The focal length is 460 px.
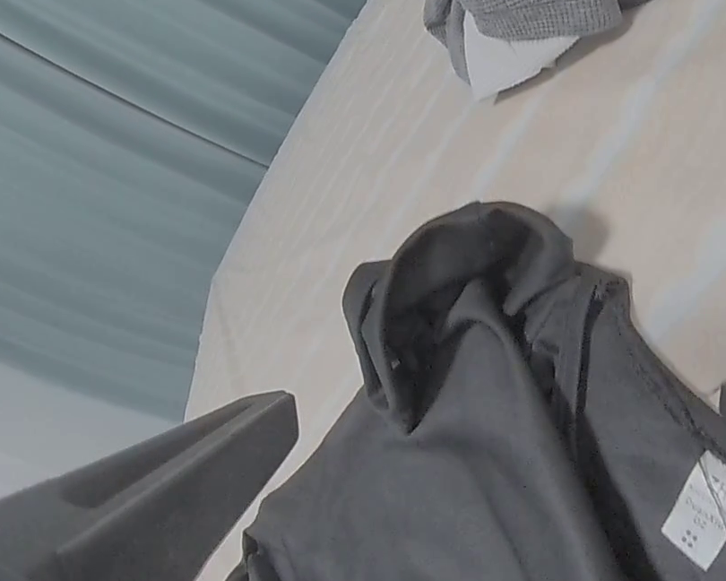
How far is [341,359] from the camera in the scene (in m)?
0.392

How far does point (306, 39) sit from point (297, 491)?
1.343m

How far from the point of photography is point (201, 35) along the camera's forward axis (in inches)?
51.59

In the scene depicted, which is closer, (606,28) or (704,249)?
(704,249)

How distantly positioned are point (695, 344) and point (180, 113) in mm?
1636

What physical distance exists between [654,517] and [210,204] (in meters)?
1.754

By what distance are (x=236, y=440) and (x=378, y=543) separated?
21.6 centimetres

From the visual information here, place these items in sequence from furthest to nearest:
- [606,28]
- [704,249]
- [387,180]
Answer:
[387,180], [606,28], [704,249]

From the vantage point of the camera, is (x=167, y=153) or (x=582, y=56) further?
(x=167, y=153)

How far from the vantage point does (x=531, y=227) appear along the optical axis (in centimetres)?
16.7

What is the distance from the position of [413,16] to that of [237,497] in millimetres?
614

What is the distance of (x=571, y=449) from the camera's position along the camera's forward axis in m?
0.163

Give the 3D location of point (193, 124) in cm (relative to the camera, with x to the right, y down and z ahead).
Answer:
(-59.0, -52.1, 150.1)

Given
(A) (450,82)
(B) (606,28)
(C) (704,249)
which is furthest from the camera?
(A) (450,82)

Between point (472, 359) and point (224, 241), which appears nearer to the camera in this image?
point (472, 359)

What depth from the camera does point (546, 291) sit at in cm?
18.3

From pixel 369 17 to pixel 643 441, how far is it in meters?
0.950

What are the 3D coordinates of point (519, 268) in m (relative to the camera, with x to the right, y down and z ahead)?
(0.065, -0.008, 0.189)

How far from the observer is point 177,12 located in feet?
4.120

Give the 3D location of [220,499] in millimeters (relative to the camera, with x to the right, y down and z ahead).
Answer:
(-26, 37, 84)

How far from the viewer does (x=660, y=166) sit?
0.155 meters

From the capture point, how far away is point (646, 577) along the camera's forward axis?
124mm

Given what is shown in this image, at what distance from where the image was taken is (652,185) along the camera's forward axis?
157 mm
